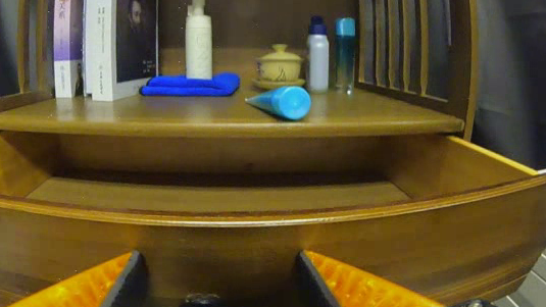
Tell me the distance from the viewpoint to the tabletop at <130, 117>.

approx. 30.7 cm

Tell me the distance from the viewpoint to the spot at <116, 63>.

approx. 39.9 cm

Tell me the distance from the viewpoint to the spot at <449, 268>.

approx. 17.2 cm

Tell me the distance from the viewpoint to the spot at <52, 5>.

approx. 36.9 cm

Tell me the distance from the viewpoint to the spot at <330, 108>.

approx. 38.2 cm

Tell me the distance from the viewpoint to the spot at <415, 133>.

approx. 31.7 cm

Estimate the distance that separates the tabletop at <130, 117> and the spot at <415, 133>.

approx. 28.7 cm

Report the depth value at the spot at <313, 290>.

approx. 12.5 cm

